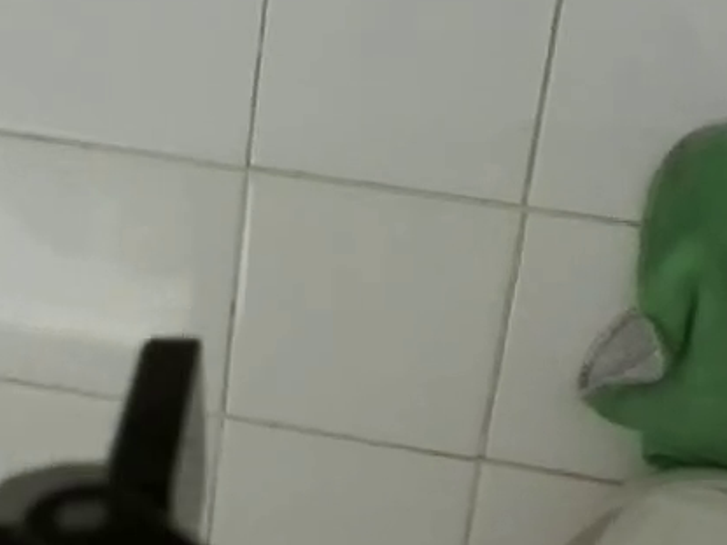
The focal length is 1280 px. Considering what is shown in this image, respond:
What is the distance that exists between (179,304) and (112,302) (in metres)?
0.029

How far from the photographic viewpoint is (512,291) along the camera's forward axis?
523mm

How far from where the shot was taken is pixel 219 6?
0.499m

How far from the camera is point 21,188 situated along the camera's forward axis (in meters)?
0.531

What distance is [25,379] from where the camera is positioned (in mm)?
560

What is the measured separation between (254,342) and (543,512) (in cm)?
14.3

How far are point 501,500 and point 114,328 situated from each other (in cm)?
18.1

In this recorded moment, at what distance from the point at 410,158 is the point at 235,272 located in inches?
3.47

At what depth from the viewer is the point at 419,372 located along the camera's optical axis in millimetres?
538

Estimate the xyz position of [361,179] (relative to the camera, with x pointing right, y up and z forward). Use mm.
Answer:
(-1, 37, 515)

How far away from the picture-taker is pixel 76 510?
114 mm

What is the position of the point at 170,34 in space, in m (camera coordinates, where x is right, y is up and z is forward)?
(-0.077, 0.095, 0.505)

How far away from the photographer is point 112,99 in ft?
1.691

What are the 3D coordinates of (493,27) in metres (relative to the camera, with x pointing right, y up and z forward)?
(0.049, 0.094, 0.491)

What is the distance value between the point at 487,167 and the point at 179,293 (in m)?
0.140

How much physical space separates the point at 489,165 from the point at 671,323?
0.093 m

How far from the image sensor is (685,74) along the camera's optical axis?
48.8cm

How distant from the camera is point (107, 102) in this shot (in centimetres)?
51.6
